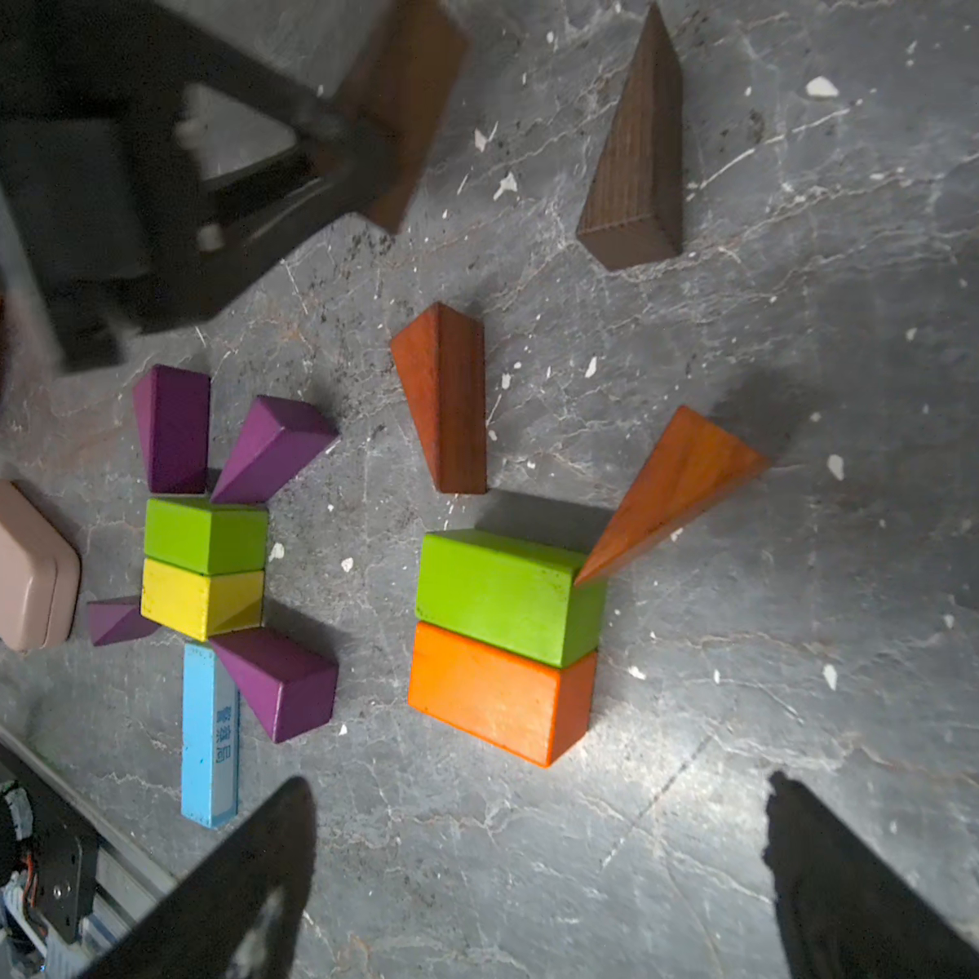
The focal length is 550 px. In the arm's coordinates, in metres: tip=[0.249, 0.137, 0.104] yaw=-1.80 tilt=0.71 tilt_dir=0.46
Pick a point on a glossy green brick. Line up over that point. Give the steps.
Glossy green brick: pixel (494, 589)
Where the gripper would land: (696, 676)
Error right in the picture ≈ -0.058 m
Error up in the picture ≈ 0.025 m
Picture right, in the arm's axes = (cos(yaw), sin(yaw)) = (cos(-1.80), sin(-1.80)) = (-0.227, -0.974)
Picture up, in the arm's axes = (-sin(yaw), cos(yaw)) = (0.974, -0.227)
Move = error right × picture right + error up × picture up = -0.058 × (-0.227, -0.974) + 0.025 × (0.974, -0.227) = (0.038, 0.051) m
New position = tip + move = (0.249, 0.137) + (0.038, 0.051) = (0.287, 0.188) m
Distance to move = √(0.038² + 0.051²) = 0.064 m
Lined up before the move (within 0.02 m)? 0.064 ≥ 0.02, so no
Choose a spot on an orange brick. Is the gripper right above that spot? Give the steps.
Orange brick: pixel (516, 702)
Where the gripper would land: (696, 676)
Error right in the picture ≈ -0.050 m
Error up in the picture ≈ -0.007 m
Picture right, in the arm's axes = (cos(yaw), sin(yaw)) = (cos(-1.80), sin(-1.80)) = (-0.227, -0.974)
Picture up, in the arm's axes = (-sin(yaw), cos(yaw)) = (0.974, -0.227)
Move = error right × picture right + error up × picture up = -0.050 × (-0.227, -0.974) + (-0.007) × (0.974, -0.227) = (0.005, 0.050) m
New position = tip + move = (0.249, 0.137) + (0.005, 0.050) = (0.254, 0.187) m
Distance to move = √(0.005² + 0.050²) = 0.050 m
Lined up (within 0.02 m)? 0.050 ≥ 0.02, so no
